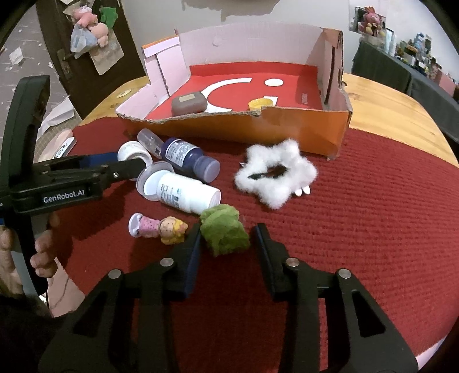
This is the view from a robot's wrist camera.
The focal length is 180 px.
Find the true width of the green pom-pom seen at (x=222, y=229). Measure in mm.
25
Between the tape roll seen at (x=131, y=149) and the cardboard box seen at (x=305, y=54), how far is it (mm)?
302
From the green pom-pom seen at (x=222, y=229), how far is the red cloth seen at (x=365, y=211) (mm)?
120
